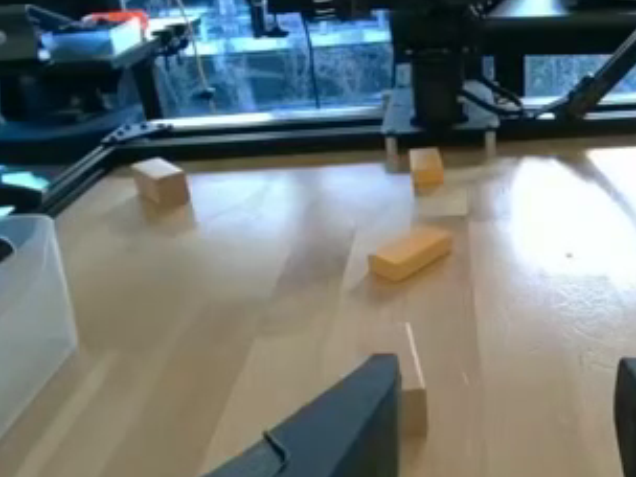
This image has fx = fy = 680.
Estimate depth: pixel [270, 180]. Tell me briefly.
Its depth is about 71.2 centimetres.
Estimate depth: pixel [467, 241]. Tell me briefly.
Its depth is about 52.0 centimetres.
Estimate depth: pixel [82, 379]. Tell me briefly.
Its depth is about 42.7 centimetres.
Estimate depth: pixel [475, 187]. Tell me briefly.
Its depth is about 62.5 centimetres.
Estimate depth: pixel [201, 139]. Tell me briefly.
Its depth is about 82.4 centimetres.
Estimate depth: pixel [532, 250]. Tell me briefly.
Its depth is about 49.2 centimetres.
